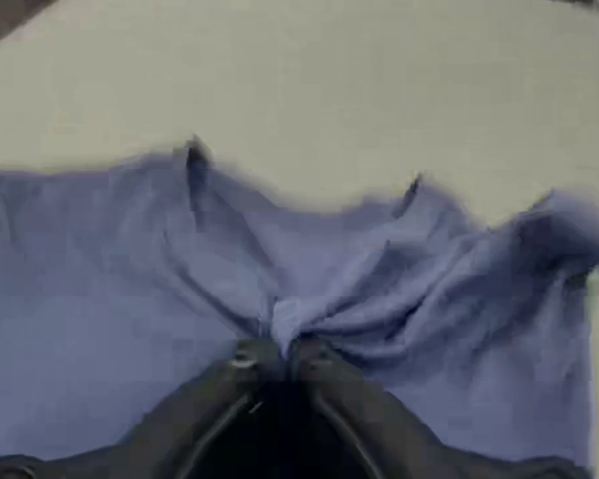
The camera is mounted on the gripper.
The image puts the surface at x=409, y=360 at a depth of 14.3 cm.
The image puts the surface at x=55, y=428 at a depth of 14.1 cm.
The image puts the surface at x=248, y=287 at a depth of 17.3 cm.
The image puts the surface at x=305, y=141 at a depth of 27.4 cm.
